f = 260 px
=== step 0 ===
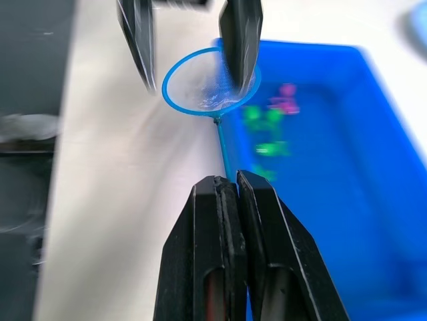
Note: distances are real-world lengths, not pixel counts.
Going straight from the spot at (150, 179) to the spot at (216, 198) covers 235 mm.
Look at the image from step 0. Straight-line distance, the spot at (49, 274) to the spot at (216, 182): 236 mm.
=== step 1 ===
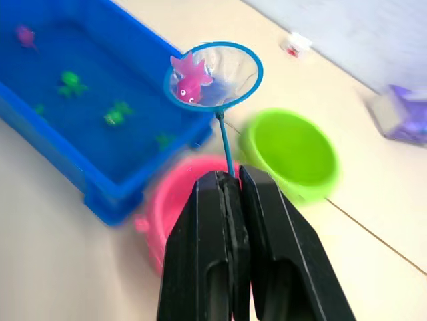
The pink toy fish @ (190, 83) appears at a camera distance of 193 mm.
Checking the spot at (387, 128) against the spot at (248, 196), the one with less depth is the spot at (248, 196).
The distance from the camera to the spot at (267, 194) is 70 mm.
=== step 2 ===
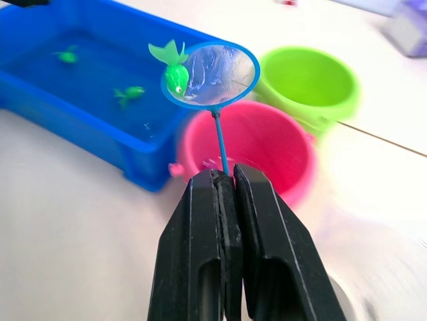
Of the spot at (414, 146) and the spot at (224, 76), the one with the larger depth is the spot at (414, 146).
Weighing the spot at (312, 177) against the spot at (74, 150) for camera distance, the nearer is the spot at (312, 177).
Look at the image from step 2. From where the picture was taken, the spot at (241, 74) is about 188 mm away.
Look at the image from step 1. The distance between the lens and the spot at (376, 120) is 576 mm.
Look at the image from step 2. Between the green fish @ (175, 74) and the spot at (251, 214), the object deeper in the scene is the green fish @ (175, 74).
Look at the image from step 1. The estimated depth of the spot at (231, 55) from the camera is 196 mm.
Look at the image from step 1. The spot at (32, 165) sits 270 mm from the camera.
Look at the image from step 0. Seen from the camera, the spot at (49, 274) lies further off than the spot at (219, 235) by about 174 mm.
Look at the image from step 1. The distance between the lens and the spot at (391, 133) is 554 mm.
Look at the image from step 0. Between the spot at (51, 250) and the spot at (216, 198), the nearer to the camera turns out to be the spot at (216, 198).
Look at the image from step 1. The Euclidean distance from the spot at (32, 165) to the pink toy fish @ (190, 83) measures 197 mm.
